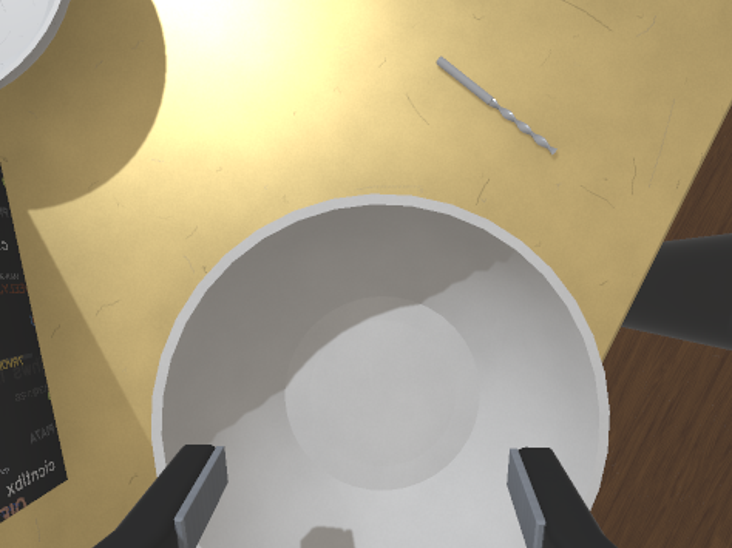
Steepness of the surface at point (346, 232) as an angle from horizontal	61 deg
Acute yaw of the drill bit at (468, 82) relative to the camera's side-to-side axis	38 deg
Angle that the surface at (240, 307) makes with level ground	58 deg
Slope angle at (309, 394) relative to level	2 deg
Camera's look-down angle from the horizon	88 deg
